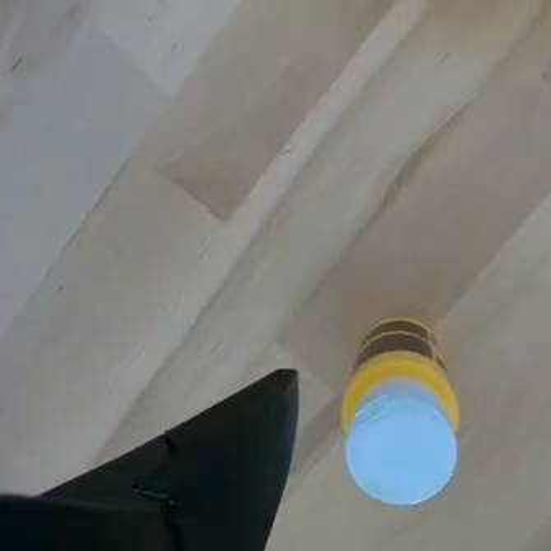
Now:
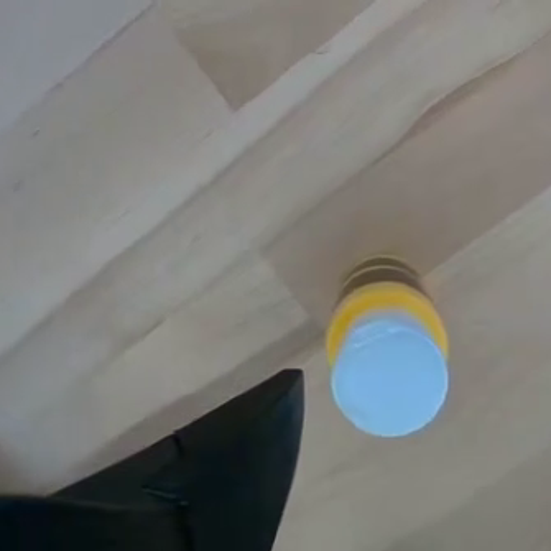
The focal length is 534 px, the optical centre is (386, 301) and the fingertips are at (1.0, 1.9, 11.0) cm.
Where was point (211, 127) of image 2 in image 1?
[206, 242]
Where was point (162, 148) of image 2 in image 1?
[168, 273]
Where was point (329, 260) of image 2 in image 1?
[341, 335]
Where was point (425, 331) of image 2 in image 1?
[429, 396]
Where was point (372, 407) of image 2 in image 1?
[388, 480]
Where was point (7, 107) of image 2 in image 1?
[31, 273]
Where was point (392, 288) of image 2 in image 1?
[392, 357]
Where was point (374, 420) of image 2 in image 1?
[393, 492]
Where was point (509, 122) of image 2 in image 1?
[477, 163]
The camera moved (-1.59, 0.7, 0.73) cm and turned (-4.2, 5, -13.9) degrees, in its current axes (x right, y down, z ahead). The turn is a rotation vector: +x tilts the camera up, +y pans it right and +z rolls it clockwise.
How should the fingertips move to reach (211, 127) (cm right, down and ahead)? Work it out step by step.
In image 1: (206, 242)
Lens distortion: small
Corrected for the turn = (206, 242) rotated by (4.2, -5, 13.9) degrees = (175, 150)
Parallax in x = 175 - 211 = -36 px
Pixels from centre = 175 - 386 = -211 px
Depth = (focal length × move right - pixels from centre × move ahead) / parallax = (534 × (-1.59) - (-211) × 0.73) / (-36) = (-849.06 - (-154.03)) / (-36) = -695.03 / (-36) = 19.3 cm
Right of the camera = (x - centre x) × depth / focal length = (211 - 386) × 19.3 / 534 = -6.3 cm
Down from the camera = (y - centre y) × depth / focal length = (127 - 301) × 19.3 / 534 = -6.3 cm
Offset = (right, down, depth) - fingertips = (-6.3, -6.3, 19.3) - (1.0, 1.9, 11.0) = (-7.3, -8.2, 8.3) cm
Between the fingers? no
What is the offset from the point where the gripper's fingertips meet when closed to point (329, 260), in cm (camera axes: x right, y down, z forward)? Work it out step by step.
In image 1: (341, 335)
Lens distortion: small
Corrected for the turn = (341, 335) rotated by (4.2, -5, 13.9) degrees = (292, 279)
Parallax in x = 292 - 329 = -37 px
Pixels from centre = 292 - 386 = -94 px
Depth = (focal length × move right - pixels from centre × move ahead) / parallax = (534 × (-1.59) - (-94) × 0.73) / (-37) = (-849.06 - (-68.62)) / (-37) = -780.44 / (-37) = 21.1 cm
Right of the camera = (x - centre x) × depth / focal length = (329 - 386) × 21.1 / 534 = -2.3 cm
Down from the camera = (y - centre y) × depth / focal length = (260 - 301) × 21.1 / 534 = -1.6 cm
Offset = (right, down, depth) - fingertips = (-2.3, -1.6, 21.1) - (1.0, 1.9, 11.0) = (-3.3, -3.5, 10.1) cm
Between the fingers? no
